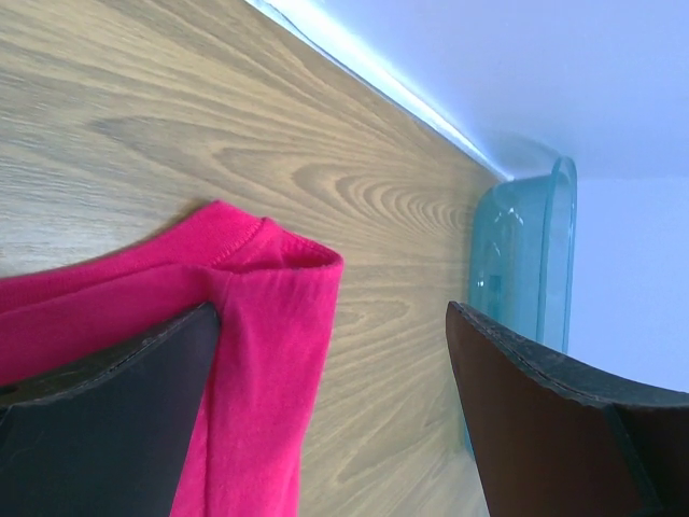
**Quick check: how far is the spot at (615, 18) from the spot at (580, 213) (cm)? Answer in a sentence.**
The distance is about 43.0cm.

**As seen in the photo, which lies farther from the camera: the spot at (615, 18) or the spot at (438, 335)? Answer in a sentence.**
The spot at (438, 335) sits farther back.

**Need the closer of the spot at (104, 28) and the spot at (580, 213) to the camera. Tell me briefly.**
The spot at (104, 28).

